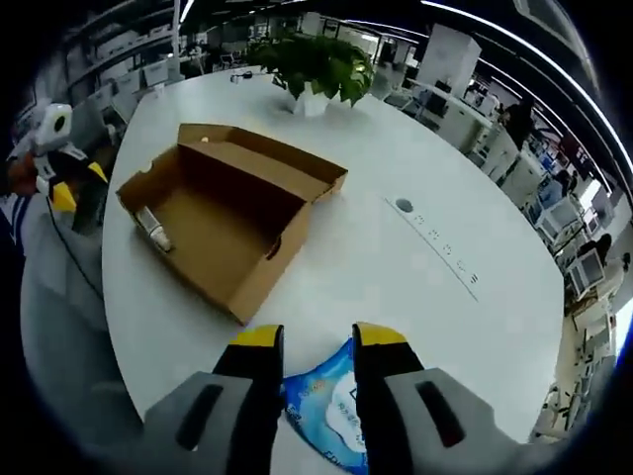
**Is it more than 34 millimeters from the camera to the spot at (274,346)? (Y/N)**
Y

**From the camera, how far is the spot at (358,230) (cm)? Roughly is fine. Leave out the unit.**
35

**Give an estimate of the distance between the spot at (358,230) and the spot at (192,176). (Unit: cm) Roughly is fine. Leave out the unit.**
33

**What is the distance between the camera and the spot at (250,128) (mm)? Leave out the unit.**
515

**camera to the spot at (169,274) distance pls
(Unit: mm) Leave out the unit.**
250

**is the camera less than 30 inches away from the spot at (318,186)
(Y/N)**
Y

